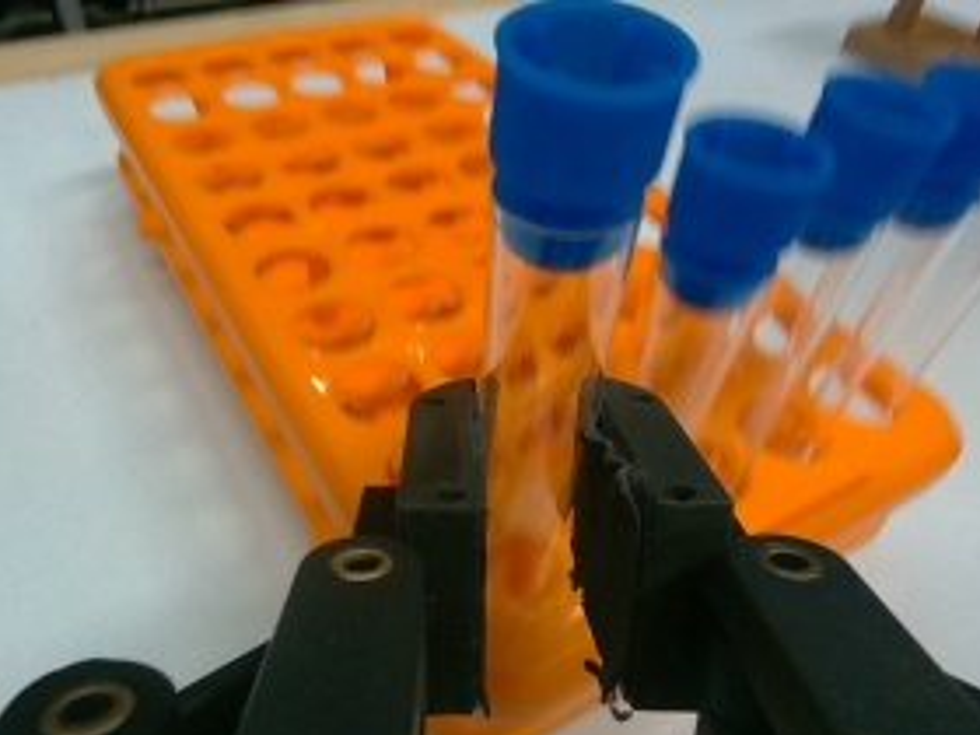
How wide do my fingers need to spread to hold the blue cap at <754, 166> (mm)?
around 14 mm
